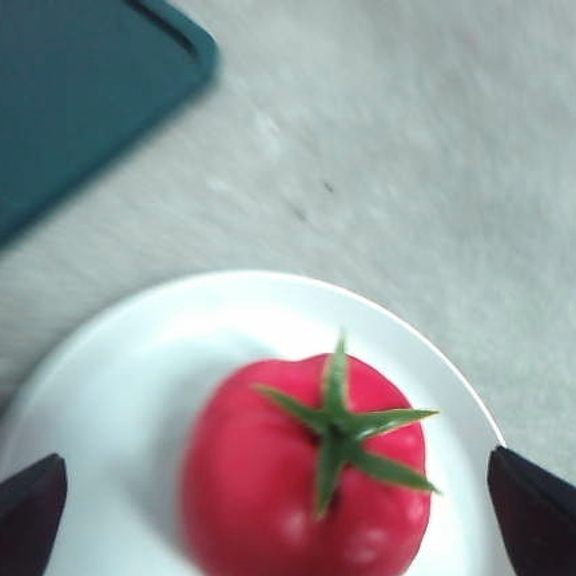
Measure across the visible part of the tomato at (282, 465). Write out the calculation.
Actual size ≈ 7.5 cm
Endpoints: (206, 404), (407, 566)
Size in pixels = sqrt((407 - 206)^2 + (566 - 404)^2) = 258 px
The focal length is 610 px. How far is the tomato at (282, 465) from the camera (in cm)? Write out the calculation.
Distance = focal length * actual size / size in pixels = 610 * 7.5 / 258 = 17.7 cm
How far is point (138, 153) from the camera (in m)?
0.283
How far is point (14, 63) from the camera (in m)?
0.286
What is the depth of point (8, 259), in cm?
24.5
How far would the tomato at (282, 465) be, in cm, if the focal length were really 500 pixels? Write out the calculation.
Distance = focal length * actual size / size in pixels = 500 * 7.5 / 258 = 14.5 cm
